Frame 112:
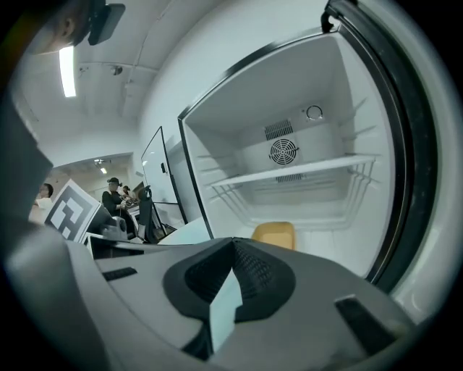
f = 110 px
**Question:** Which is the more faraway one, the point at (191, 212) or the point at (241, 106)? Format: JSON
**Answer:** {"estimate": "point at (191, 212)"}

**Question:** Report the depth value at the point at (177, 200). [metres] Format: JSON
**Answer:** {"estimate_m": 1.097}

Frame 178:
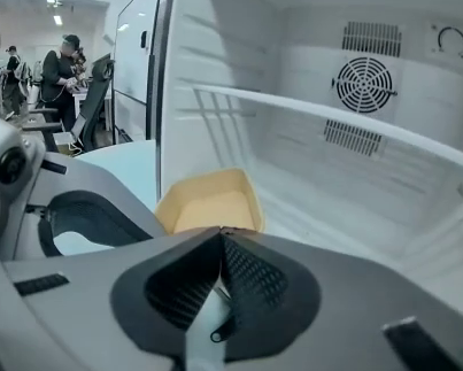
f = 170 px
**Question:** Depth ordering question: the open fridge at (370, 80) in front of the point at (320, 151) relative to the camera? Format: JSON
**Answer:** {"estimate": true}

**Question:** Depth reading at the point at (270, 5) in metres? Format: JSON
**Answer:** {"estimate_m": 0.191}

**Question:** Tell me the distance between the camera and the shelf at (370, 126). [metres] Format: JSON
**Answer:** {"estimate_m": 0.092}

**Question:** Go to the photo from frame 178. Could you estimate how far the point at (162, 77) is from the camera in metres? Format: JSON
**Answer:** {"estimate_m": 0.176}

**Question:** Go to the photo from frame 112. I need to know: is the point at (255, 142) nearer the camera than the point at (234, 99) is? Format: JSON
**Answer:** {"estimate": false}

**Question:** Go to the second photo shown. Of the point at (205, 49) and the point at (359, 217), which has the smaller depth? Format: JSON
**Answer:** {"estimate": "point at (205, 49)"}

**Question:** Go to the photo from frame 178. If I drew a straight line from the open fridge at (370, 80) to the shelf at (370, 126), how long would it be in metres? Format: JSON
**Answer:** {"estimate_m": 0.173}

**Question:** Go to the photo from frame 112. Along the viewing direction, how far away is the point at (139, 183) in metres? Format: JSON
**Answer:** {"estimate_m": 2.647}

